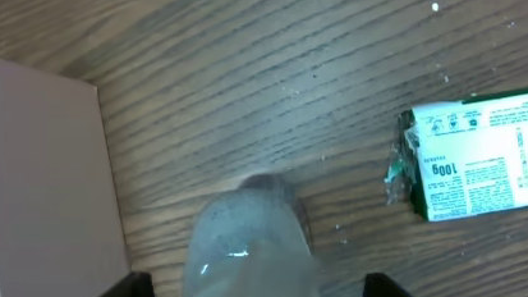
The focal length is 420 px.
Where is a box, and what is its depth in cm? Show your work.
Pixel: (505, 151)
Endpoints: (490, 95), (507, 209)
Span in pixels = sqrt((507 - 490)**2 + (209 - 95)**2) = 115 px
Real span ~ 5.4 cm
Distance from the camera = focal length * real span / span in pixels = 420 * 5.4 / 115 = 19.7 cm
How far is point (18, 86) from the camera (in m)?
0.190
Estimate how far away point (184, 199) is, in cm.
24.6
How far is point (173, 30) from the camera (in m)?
0.250
